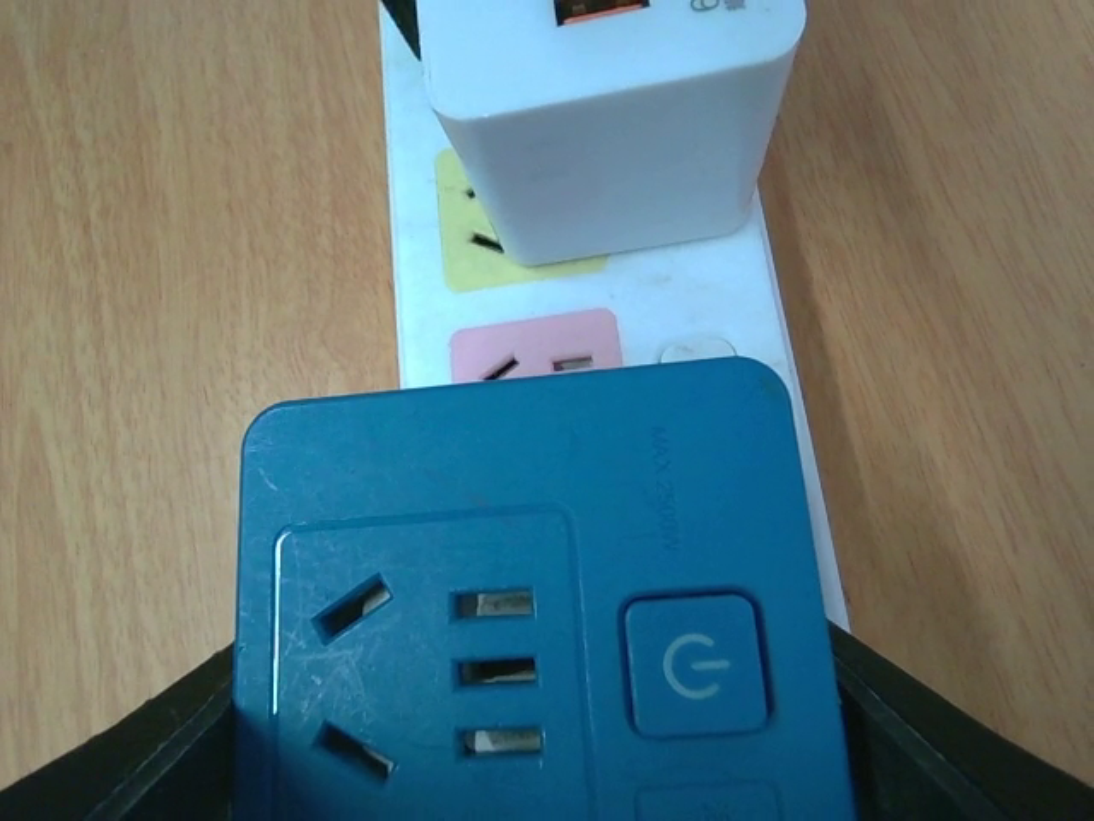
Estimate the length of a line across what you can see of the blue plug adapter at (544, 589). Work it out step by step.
True size ≈ 5.8 cm
Edge pixels: (240, 589), (819, 589)
Size in pixels = 819 − 240 = 579 px
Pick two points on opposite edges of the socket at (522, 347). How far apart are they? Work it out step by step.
True size ≈ 3.3 cm
Edge pixels: (451, 355), (618, 337)
Size in pixels = √((618 − 451)² + (355 − 337)²) = 168 px
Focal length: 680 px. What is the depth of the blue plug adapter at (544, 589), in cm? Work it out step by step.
Distance from the camera = focal length × true size / size in pixels = 680 × 5.8 / 579 = 6.8 cm
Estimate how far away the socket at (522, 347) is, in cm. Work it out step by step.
Distance from the camera = focal length × true size / size in pixels = 680 × 3.3 / 168 = 13.4 cm
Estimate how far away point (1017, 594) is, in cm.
13.9
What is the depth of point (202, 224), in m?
0.19
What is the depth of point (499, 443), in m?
0.07
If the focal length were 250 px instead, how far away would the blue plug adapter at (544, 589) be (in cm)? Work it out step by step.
Distance from the camera = focal length × true size / size in pixels = 250 × 5.8 / 579 = 2.5 cm
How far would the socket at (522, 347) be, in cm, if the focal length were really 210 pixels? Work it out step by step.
Distance from the camera = focal length × true size / size in pixels = 210 × 3.3 / 168 = 4.1 cm
